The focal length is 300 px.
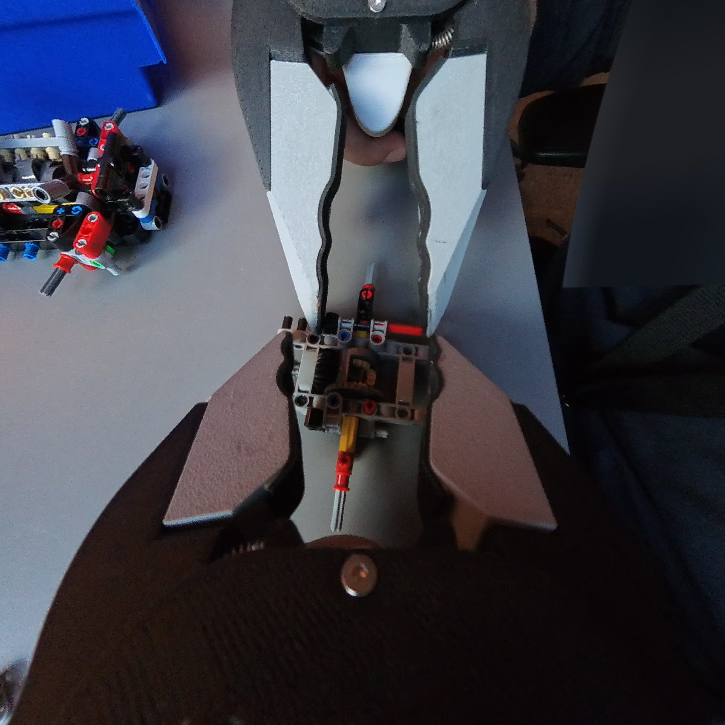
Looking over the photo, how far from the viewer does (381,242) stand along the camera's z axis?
19.3 cm

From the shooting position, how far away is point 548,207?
1114 millimetres

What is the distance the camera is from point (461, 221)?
4.76 inches

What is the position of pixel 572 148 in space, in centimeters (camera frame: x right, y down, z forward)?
(18.3, -18.7, 26.6)

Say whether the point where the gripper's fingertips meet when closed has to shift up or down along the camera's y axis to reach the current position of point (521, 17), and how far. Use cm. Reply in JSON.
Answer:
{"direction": "up", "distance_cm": 9.6}

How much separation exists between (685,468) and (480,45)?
0.191 metres

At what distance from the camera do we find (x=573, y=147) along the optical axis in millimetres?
266

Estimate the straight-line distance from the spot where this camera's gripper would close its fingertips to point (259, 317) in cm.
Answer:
6.3

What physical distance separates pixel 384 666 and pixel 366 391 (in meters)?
0.102

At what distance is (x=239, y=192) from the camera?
0.199 m

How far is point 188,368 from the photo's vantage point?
0.533 ft

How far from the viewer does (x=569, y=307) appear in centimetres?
18.5

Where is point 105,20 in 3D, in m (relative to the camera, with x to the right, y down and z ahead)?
(-0.144, -0.192, 0.171)

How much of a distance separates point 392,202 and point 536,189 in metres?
1.243

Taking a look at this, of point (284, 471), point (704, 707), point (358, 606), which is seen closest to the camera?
point (358, 606)

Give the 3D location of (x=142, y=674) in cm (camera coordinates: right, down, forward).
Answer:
(-2.9, 4.1, 4.0)

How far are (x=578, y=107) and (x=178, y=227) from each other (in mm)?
355

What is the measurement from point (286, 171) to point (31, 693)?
0.142 meters

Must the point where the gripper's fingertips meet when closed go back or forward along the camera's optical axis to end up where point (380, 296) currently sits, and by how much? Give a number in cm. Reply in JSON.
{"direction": "forward", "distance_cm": 3.0}

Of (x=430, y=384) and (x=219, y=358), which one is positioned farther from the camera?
(x=219, y=358)

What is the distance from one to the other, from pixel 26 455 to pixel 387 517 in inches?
6.88

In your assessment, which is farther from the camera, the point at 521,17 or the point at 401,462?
the point at 401,462

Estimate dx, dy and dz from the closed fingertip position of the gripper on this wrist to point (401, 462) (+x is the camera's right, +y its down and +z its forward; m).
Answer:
(0.020, 0.065, 0.001)

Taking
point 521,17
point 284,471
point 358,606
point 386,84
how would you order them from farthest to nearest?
point 386,84 > point 521,17 > point 284,471 > point 358,606

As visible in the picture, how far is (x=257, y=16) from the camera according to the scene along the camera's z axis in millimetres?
101

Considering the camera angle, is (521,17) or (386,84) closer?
(521,17)

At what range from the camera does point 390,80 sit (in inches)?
4.79
